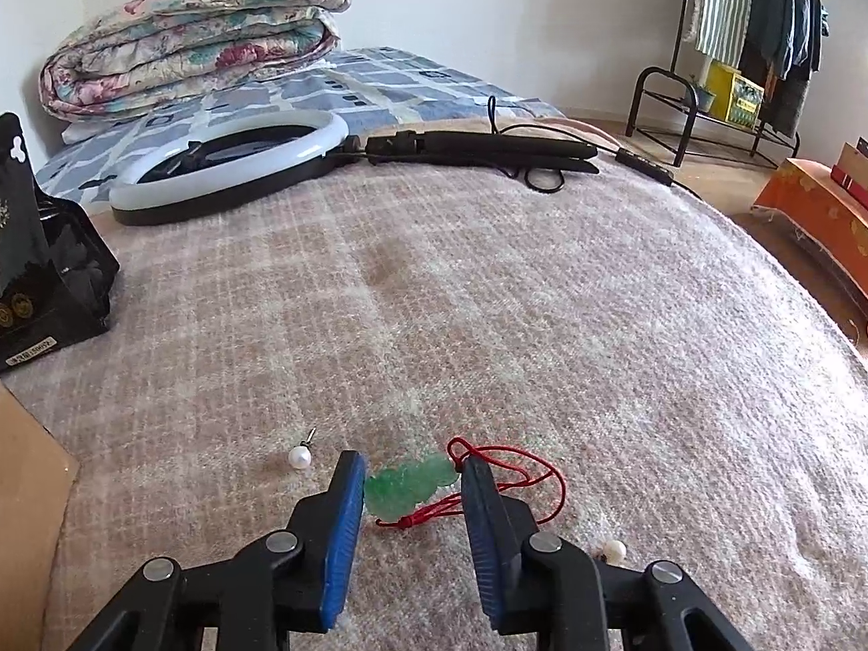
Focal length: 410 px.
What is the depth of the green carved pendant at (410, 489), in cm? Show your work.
Real span ~ 1.5 cm
Endpoints: (403, 461), (416, 508)
Span in pixels = sqrt((416 - 403)**2 + (508 - 461)**2) = 49 px
Distance = focal length * real span / span in pixels = 410 * 1.5 / 49 = 12.6 cm
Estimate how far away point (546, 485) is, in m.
0.145
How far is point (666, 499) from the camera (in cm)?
13.8
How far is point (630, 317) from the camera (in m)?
0.205
